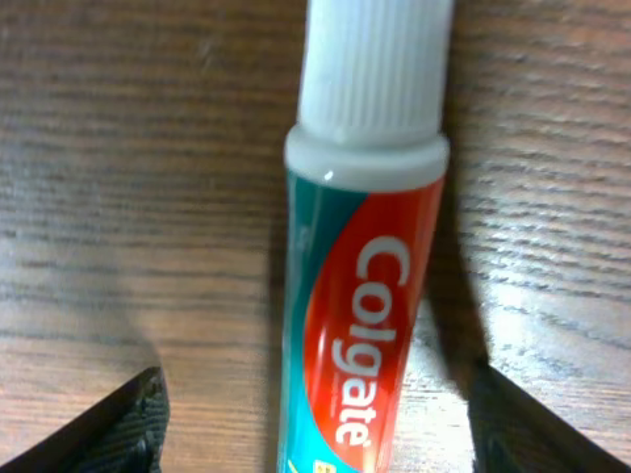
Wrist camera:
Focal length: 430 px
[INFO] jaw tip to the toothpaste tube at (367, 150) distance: 61 mm
